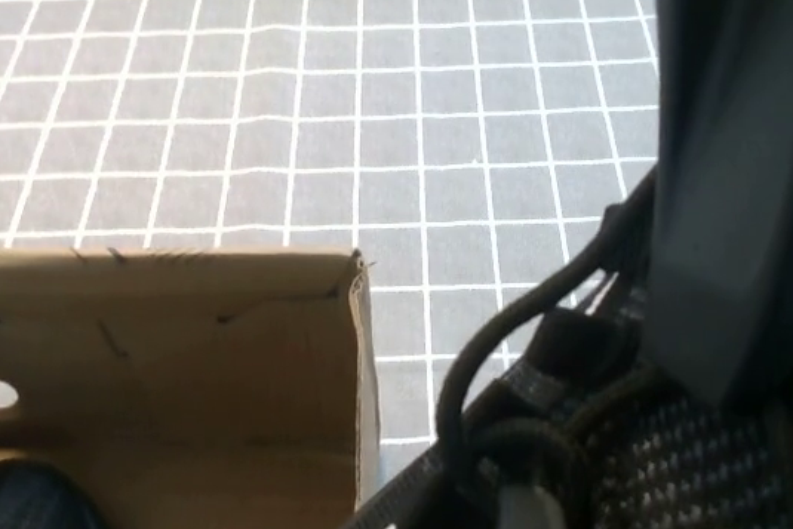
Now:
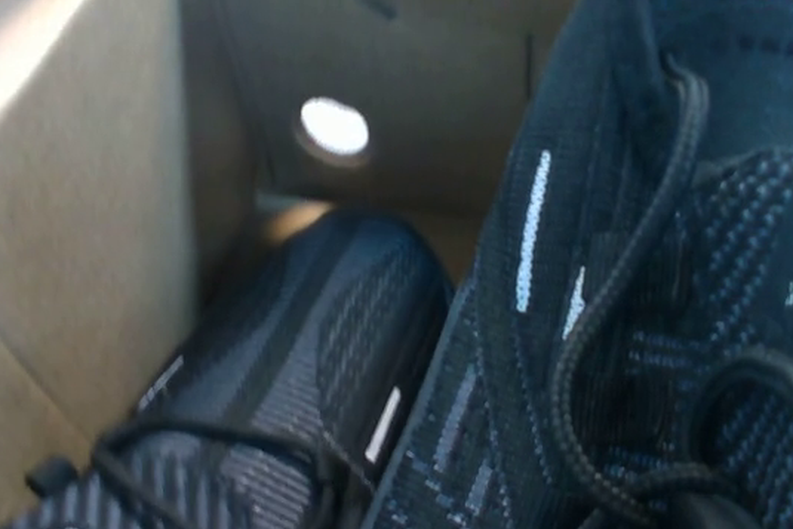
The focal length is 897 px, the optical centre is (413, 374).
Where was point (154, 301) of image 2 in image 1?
out of view
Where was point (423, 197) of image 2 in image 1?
[76, 429]
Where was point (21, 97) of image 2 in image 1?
out of view
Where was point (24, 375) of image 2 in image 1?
out of view
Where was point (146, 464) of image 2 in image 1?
out of view
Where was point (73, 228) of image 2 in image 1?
out of view
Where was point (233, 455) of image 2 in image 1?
out of view
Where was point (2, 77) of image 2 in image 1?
out of view
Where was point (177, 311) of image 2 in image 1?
out of view
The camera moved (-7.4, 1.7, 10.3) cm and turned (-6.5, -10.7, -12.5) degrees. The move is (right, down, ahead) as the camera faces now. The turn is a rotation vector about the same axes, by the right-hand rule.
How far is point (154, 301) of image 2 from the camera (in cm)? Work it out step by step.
In image 1: out of view, so can't triangulate
Depth by eye ≈ 27.8 cm
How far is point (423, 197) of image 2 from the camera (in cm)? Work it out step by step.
In image 1: (76, 429)
Lens distortion: small
Corrected for the turn = (76, 429) rotated by (6.5, 10.7, 12.5) degrees = (262, 274)
Shift in x = 262 - 423 = -161 px
Pixels from centre = 262 - 413 = -151 px
Depth = (focal length · move right - pixels from centre · move ahead) / shift = (897 · (-7.4) - (-151) · 10.3) / (-161) = (-6637.8 - (-1555.3)) / (-161) = -5082.5 / (-161) = 31.6 cm
